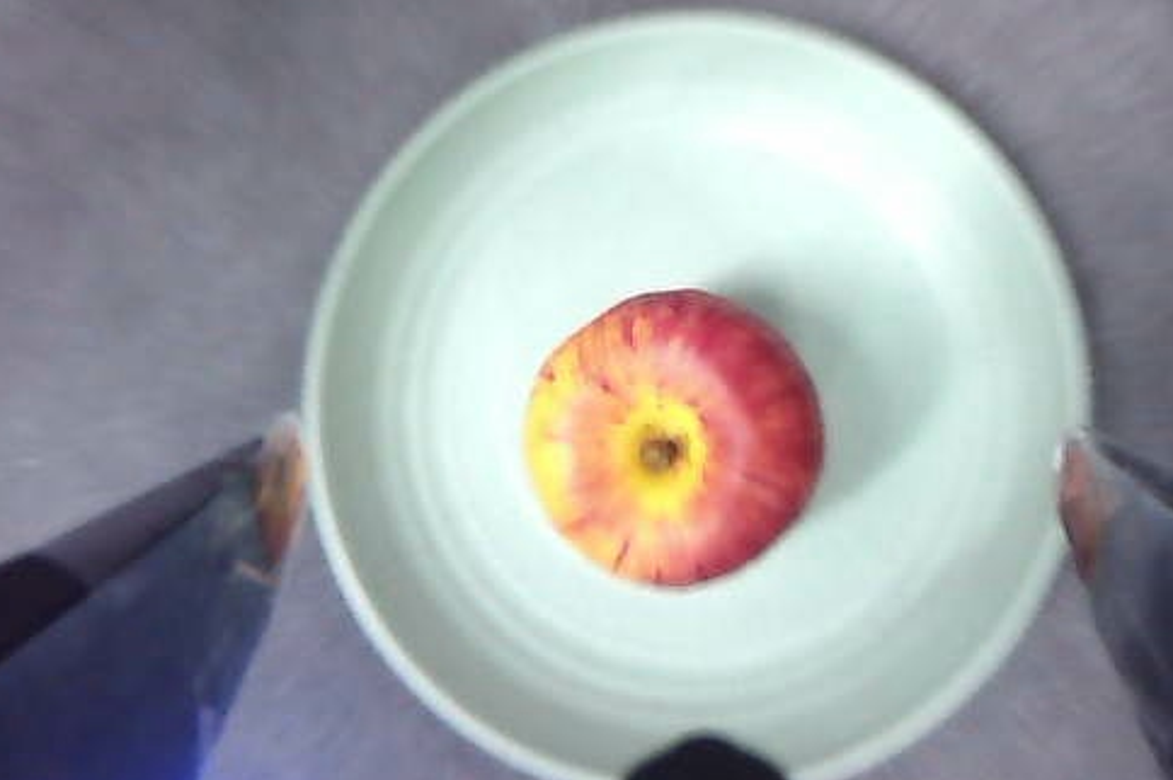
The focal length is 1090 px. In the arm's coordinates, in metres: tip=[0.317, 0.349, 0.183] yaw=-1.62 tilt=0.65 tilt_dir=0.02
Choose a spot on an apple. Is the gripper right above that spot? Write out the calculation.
Apple: at (677, 434)
Going straight down, the gripper lands at: (705, 499)
Error right in the picture ≈ -0.006 m
Error up in the picture ≈ 0.013 m
Picture right, in the arm's axes = (cos(yaw), sin(yaw)) = (cos(-1.62), sin(-1.62)) = (-0.049, -0.999)
Picture up, in the arm's axes = (-sin(yaw), cos(yaw)) = (0.999, -0.049)
Move = error right × picture right + error up × picture up = -0.006 × (-0.049, -0.999) + 0.013 × (0.999, -0.049) = (0.013, 0.005) m
Target = tip + move = (0.317, 0.349) + (0.013, 0.005) = (0.330, 0.354) m
Length of the move = √(0.013² + 0.005²) = 0.014 m
Lined up (within 0.02 m)? 0.014 < 0.02, so yes
